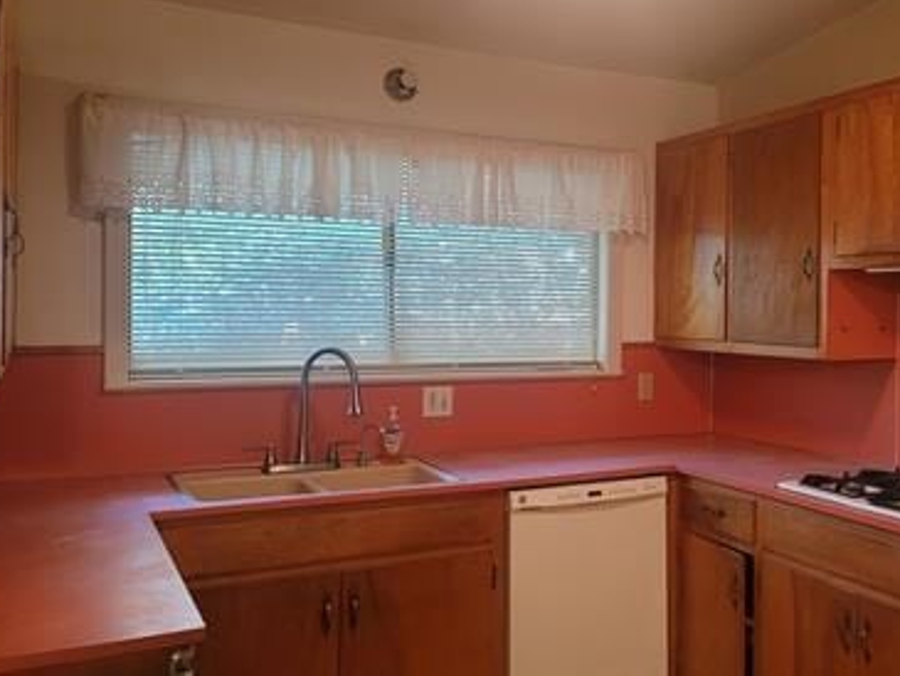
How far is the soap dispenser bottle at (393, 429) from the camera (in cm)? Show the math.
Endpoints: (391, 405), (391, 460)
Physical size ≈ 19.8 cm
Size in the image = 460 - 405 = 55 px
Focal length ≈ 930 px
Distance = focal length · physical size / size in the image = 930 · 19.8 / 55 = 334.8 cm
